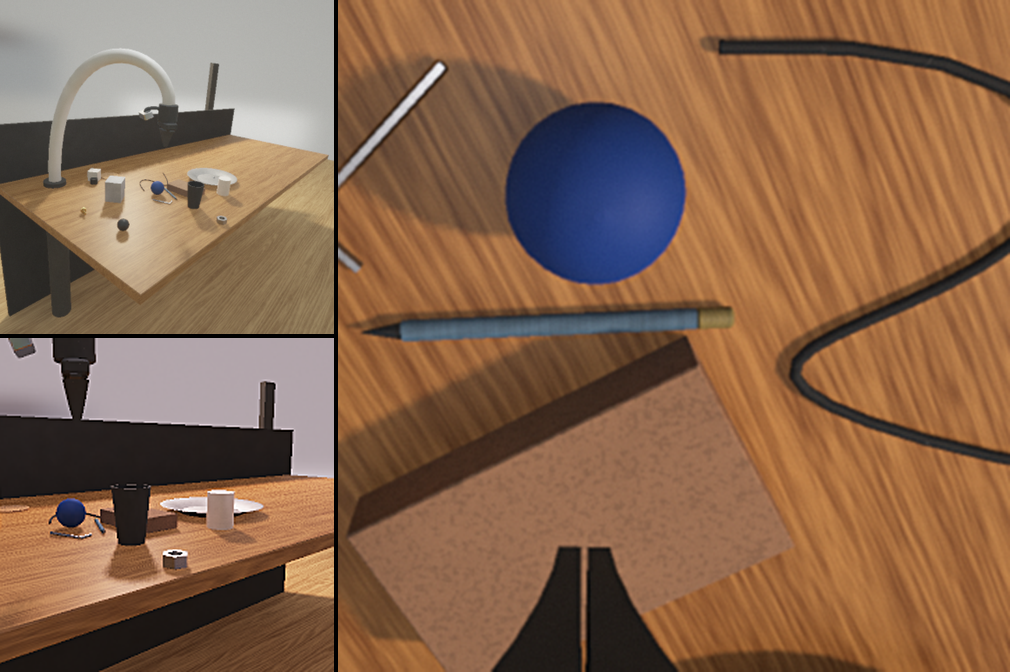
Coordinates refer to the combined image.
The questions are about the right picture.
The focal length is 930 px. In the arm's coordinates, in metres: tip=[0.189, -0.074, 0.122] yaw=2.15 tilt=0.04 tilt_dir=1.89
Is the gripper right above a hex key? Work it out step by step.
Hex key: pixel (358, 159)
Spot straight below the gripper: (562, 263)
Gap right in the image ≈ -0.068 m
Gap up in the image ≈ 0.023 m
Image right, in the arm's axes = (cos(yaw), sin(yaw)) = (cos(2.15), sin(2.15)) = (-0.547, 0.837)
Image up, in the arm's axes = (-sin(yaw), cos(yaw)) = (-0.837, -0.547)
Move = gap right × image right + gap up × image up = -0.068 × (-0.547, 0.837) + 0.023 × (-0.837, -0.547) = (0.018, -0.069) m
New position = tip + move = (0.189, -0.074) + (0.018, -0.069) = (0.207, -0.143) m
Distance to move = √(0.018² + (-0.069)²) = 0.071 m
Lined up (within 0.02 m)? 0.071 ≥ 0.02, so no
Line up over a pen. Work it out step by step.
Pen: pixel (557, 324)
Spot straight below the gripper: (562, 263)
Gap right in the image ≈ 0.000 m
Gap up in the image ≈ -0.035 m
Image right, in the arm's axes = (cos(yaw), sin(yaw)) = (cos(2.15), sin(2.15)) = (-0.547, 0.837)
Image up, in the arm's axes = (-sin(yaw), cos(yaw)) = (-0.837, -0.547)
Move = gap right × image right + gap up × image up = 0.000 × (-0.547, 0.837) + (-0.035) × (-0.837, -0.547) = (0.029, 0.019) m
New position = tip + move = (0.189, -0.074) + (0.029, 0.019) = (0.218, -0.055) m
Distance to move = √(0.029² + 0.019²) = 0.035 m
Lined up already (within 0.02 m)? 0.035 ≥ 0.02, so no
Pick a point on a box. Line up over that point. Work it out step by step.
Box: pixel (572, 485)
Spot straight below the gripper: (562, 263)
Gap right in the image ≈ 0.005 m
Gap up in the image ≈ -0.088 m
Image right, in the arm's axes = (cos(yaw), sin(yaw)) = (cos(2.15), sin(2.15)) = (-0.547, 0.837)
Image up, in the arm's axes = (-sin(yaw), cos(yaw)) = (-0.837, -0.547)
Move = gap right × image right + gap up × image up = 0.005 × (-0.547, 0.837) + (-0.088) × (-0.837, -0.547) = (0.071, 0.052) m
New position = tip + move = (0.189, -0.074) + (0.071, 0.052) = (0.260, -0.022) m
Distance to move = √(0.071² + 0.052²) = 0.088 m
Lined up already (within 0.02 m)? 0.088 ≥ 0.02, so no
